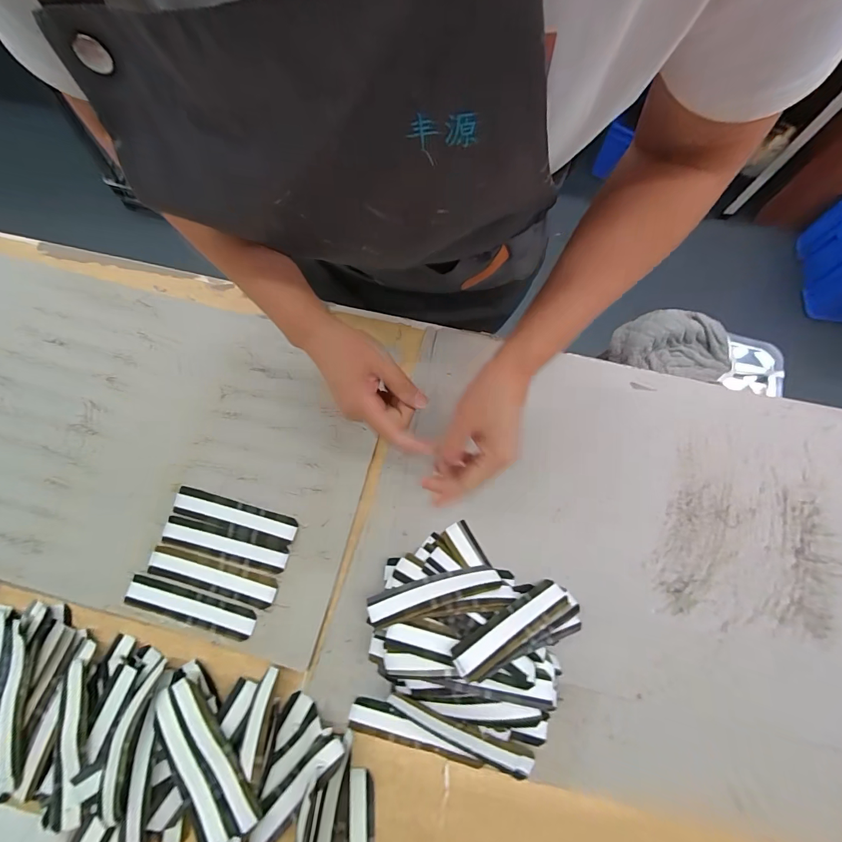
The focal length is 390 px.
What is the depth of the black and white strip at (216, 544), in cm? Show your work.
Edge pixels: (164, 526), (287, 561)
True size ≈ 14.4 cm
Size in pixels = √((287 - 164)² + (561 - 526)²) = 128 px
Distance = focal length × true size / size in pixels = 390 × 14.4 / 128 = 43.9 cm
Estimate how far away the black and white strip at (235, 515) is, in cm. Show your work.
Edge pixels: (175, 498), (297, 530)
True size ≈ 14.3 cm
Size in pixels = √((297 - 175)² + (530 - 498)²) = 126 px
Distance = focal length × true size / size in pixels = 390 × 14.3 / 126 = 44.3 cm
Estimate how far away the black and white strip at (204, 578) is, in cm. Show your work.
Edge pixels: (148, 560), (273, 599)
True size ≈ 14.3 cm
Size in pixels = √((273 - 148)² + (599 - 560)²) = 131 px
Distance = focal length × true size / size in pixels = 390 × 14.3 / 131 = 42.6 cm
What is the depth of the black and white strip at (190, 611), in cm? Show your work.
Edge pixels: (128, 587), (254, 627)
True size ≈ 14.2 cm
Size in pixels = √((254 - 128)² + (627 - 587)²) = 132 px
Distance = focal length × true size / size in pixels = 390 × 14.2 / 132 = 42.0 cm
